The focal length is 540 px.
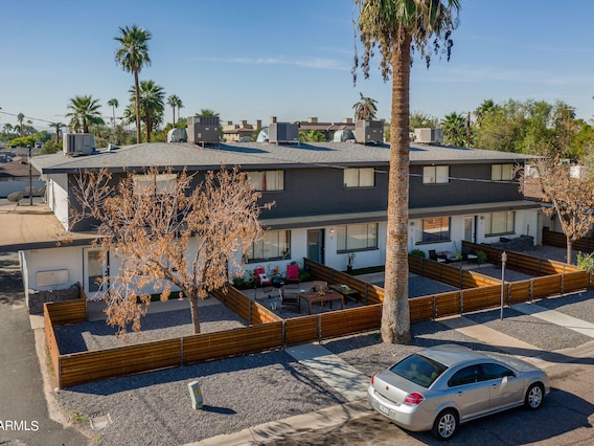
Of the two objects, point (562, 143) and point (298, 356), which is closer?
point (298, 356)

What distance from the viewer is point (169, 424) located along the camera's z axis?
40.0 feet

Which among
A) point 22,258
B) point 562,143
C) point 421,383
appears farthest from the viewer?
point 562,143

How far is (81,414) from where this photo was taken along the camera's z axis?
12643mm

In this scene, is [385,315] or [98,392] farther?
[385,315]

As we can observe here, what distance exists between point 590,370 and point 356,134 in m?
21.3

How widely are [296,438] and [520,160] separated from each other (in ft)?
84.4

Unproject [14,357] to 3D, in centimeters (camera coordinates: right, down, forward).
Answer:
(-860, 409, 1630)

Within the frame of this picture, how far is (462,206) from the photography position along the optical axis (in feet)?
101

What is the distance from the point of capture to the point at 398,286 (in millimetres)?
17603

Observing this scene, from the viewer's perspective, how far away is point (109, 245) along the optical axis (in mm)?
15448

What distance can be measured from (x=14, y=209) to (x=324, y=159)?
56.2 ft

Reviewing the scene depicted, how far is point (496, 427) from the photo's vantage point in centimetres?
1230

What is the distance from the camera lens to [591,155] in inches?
1230

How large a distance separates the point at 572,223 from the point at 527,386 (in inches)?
642

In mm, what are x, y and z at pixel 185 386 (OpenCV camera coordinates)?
(-2919, 4291, 14037)

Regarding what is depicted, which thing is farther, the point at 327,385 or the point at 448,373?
the point at 327,385

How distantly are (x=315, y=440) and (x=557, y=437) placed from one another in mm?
5372

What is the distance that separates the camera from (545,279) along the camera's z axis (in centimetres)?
2232

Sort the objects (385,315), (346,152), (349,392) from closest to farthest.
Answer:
(349,392)
(385,315)
(346,152)

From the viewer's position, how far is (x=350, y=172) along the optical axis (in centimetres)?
2776

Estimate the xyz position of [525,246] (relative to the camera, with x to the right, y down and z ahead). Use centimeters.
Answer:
(1382, 142, 3235)

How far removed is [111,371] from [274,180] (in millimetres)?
13392
